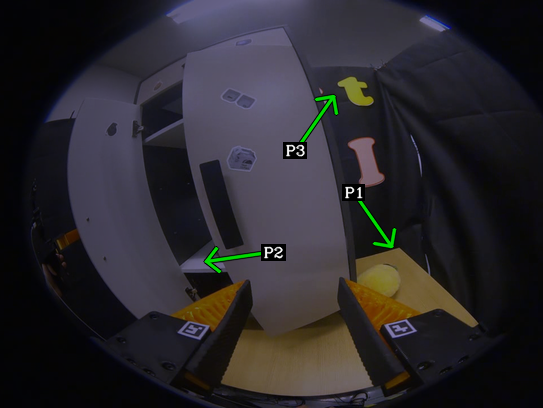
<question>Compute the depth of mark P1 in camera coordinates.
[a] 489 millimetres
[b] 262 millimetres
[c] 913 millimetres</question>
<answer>[c] 913 millimetres</answer>
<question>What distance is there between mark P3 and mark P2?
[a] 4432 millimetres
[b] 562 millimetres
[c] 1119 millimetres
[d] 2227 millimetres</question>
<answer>[c] 1119 millimetres</answer>
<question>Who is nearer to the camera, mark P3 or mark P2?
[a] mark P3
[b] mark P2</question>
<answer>[b] mark P2</answer>
